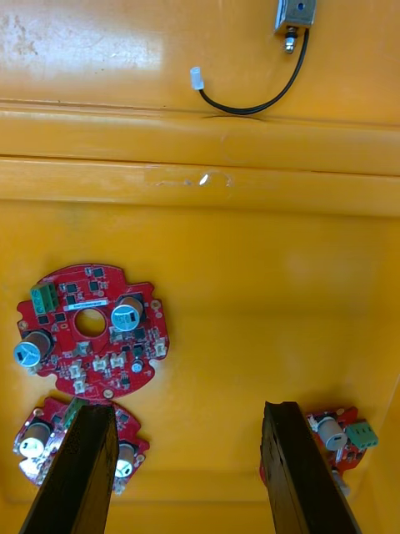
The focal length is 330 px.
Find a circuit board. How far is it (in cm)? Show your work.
Location: (92, 329)
Endpoints: (18, 326), (167, 337)
Size in pixels = sqrt((167 - 18)^2 + (337 - 326)^2) = 149 px
True size: about 9.4 cm
Distance from the camera = focal length * true size / size in pixels = 330 * 9.4 / 149 = 20.8 cm
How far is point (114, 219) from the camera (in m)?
0.19
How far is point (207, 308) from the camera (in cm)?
20.8
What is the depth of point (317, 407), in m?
0.24
